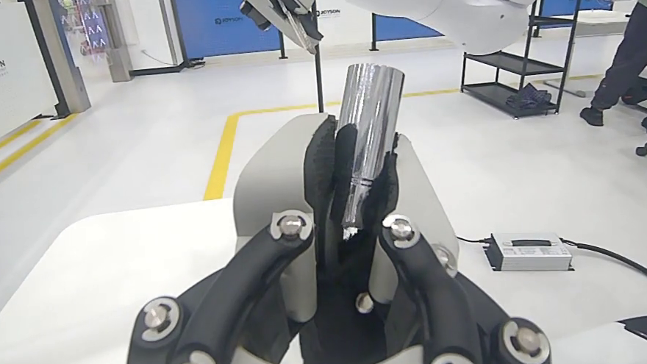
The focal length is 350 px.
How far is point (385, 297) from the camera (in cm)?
9.2
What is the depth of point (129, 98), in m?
3.849
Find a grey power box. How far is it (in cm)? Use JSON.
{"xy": [508, 251], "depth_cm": 127.3}
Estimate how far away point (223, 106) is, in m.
3.300
